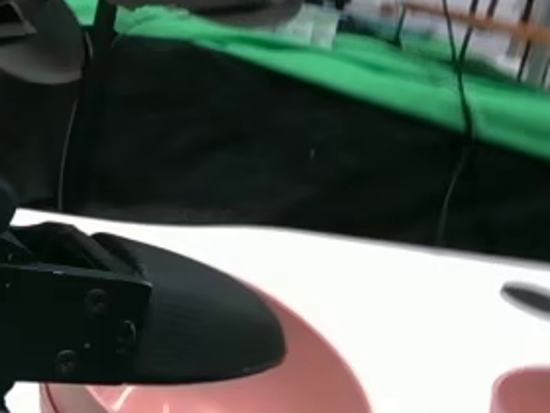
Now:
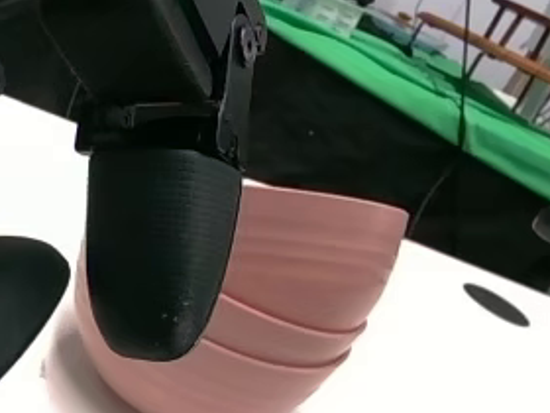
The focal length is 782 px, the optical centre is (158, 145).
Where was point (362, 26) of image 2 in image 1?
[344, 29]
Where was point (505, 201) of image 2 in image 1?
[530, 176]
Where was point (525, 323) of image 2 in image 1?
out of view
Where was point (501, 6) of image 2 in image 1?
out of view
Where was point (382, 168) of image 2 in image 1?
[394, 172]
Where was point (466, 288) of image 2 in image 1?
[506, 289]
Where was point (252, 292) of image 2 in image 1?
out of view
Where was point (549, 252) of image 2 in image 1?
out of view
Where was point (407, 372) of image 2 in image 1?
out of view
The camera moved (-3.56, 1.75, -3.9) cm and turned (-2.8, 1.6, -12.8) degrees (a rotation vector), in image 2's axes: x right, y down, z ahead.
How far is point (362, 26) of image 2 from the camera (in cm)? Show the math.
Same point in image 1: (344, 29)
Lens distortion: small
With the camera's turn undone = (344, 29) rotated by (2.8, -1.6, 12.8) degrees = (348, 33)
Shift in x = 348 - 362 = -14 px
Pixels from centre = 348 - 158 = 190 px
Depth = (focal length * move right - pixels from centre * move ahead) / shift = (782 * (-3.56) - 190 * (-3.9)) / (-14) = (-2783.92 - (-741)) / (-14) = -2042.92 / (-14) = 145.9 cm
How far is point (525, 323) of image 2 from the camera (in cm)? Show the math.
Same point in image 1: out of view, so can't triangulate
Estimated depth: about 63.8 cm
